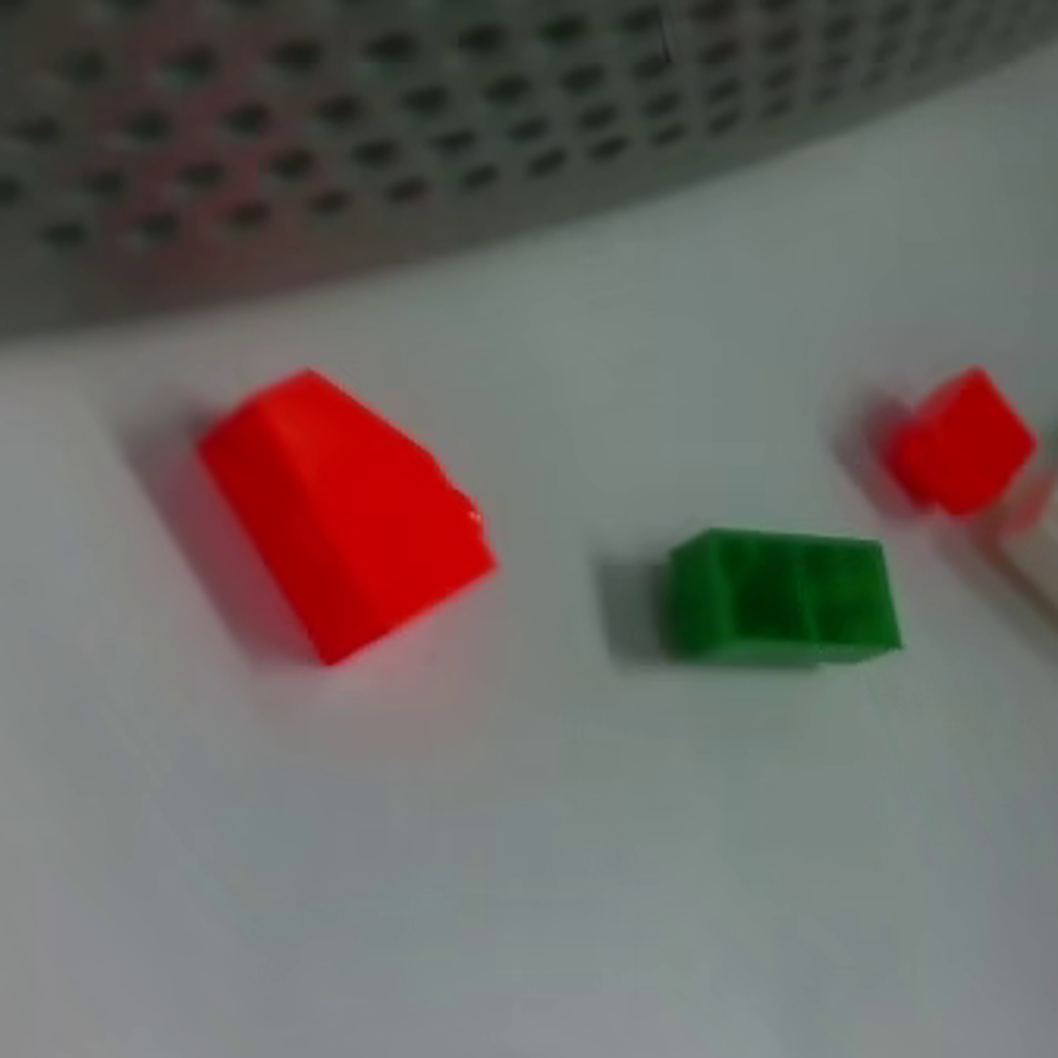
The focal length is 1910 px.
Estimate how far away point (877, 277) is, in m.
0.304
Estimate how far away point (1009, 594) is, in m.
0.299
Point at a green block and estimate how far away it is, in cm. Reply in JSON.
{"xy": [755, 598], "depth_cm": 26.2}
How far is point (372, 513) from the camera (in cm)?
22.3
